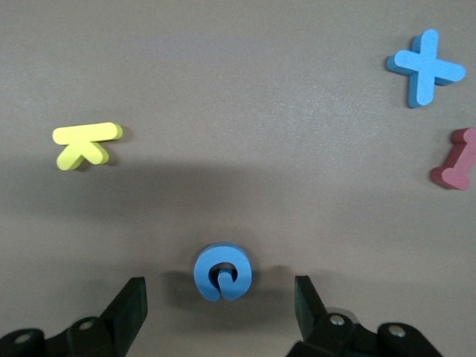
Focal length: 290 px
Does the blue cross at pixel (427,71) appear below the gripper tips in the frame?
No.
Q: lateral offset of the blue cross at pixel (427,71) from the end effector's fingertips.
Seen from the wrist camera, the blue cross at pixel (427,71) is offset from the fingertips by 10.6 centimetres to the right.
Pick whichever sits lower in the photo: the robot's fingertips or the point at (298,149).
The robot's fingertips are lower in the photo.
